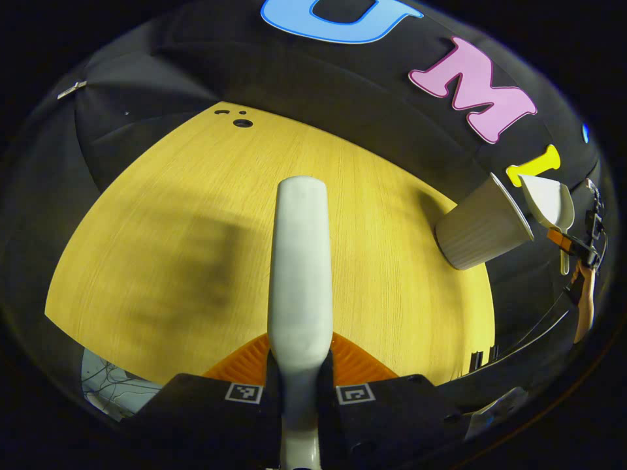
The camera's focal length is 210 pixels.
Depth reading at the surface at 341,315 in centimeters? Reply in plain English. It's about 28.3 centimetres away.
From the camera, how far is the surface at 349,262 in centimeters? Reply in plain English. Its depth is about 34.1 centimetres.
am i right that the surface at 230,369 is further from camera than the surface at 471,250 no
